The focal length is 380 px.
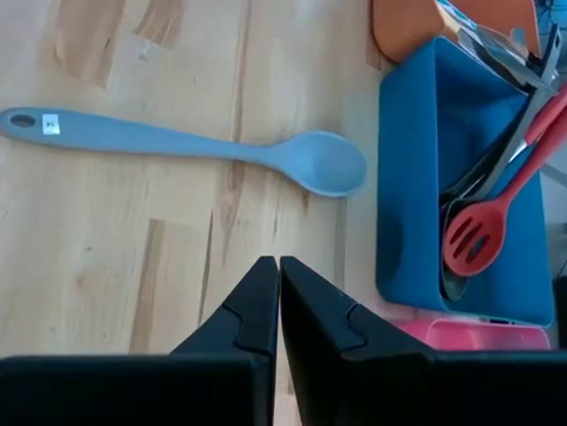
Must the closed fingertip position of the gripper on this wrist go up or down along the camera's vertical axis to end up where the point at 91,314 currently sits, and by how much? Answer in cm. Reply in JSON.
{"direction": "down", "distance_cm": 4.2}

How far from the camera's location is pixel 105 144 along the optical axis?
0.754 ft

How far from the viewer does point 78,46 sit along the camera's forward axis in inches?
9.37

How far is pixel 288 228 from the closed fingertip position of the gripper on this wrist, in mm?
205

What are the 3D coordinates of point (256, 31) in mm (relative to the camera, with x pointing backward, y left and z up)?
(-329, 23, 156)

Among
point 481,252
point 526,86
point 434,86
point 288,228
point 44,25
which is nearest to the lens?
point 44,25

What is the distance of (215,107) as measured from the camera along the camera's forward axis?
11.49 inches

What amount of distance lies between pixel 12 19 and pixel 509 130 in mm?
451

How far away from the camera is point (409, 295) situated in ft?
1.098

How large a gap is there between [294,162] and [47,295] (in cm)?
19.6

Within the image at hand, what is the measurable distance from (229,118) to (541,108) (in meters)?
0.357

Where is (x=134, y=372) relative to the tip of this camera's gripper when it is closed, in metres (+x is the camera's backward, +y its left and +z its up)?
(0.077, 0.014, 0.003)

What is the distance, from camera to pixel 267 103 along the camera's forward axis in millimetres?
323

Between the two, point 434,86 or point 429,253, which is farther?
point 434,86

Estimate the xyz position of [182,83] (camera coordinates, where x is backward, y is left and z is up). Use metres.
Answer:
(-0.279, 0.075, 0.096)

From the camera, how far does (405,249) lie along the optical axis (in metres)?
0.343

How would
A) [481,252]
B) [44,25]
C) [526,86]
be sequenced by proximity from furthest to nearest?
[526,86], [481,252], [44,25]

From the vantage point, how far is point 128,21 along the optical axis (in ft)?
0.856

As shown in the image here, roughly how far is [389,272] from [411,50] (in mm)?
225

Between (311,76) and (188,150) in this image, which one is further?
(311,76)

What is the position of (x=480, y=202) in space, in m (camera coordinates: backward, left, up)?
(-0.407, -0.198, 0.010)

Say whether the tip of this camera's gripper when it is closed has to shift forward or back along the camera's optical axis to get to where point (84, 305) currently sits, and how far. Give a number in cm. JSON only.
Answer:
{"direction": "forward", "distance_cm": 10.7}

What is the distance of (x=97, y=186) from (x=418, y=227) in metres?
0.253

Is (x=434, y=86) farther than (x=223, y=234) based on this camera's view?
Yes

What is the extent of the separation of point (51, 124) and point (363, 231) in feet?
0.878

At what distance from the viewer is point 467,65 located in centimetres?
40.1

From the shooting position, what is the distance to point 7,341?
0.192 meters
